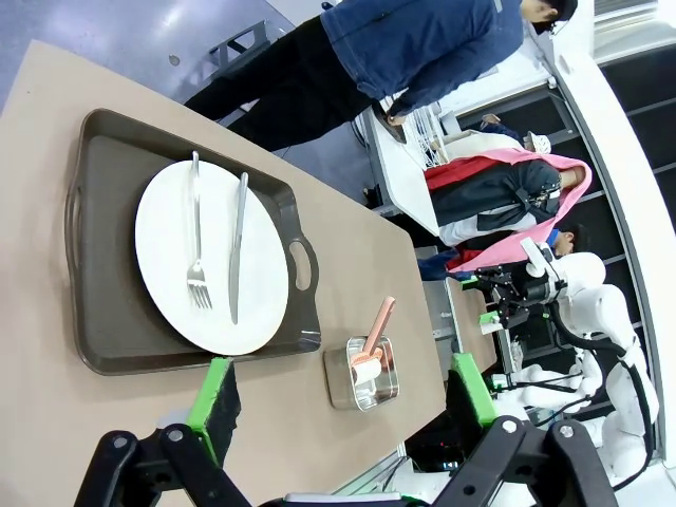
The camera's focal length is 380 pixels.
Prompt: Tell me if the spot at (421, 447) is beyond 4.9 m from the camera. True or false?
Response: False

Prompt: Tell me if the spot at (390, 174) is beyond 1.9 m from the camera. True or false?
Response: False

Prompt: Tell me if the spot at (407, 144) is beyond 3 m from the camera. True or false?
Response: False

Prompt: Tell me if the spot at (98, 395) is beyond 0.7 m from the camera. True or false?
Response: False

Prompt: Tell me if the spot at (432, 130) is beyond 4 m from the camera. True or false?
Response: False

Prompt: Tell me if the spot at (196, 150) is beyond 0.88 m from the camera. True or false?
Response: False

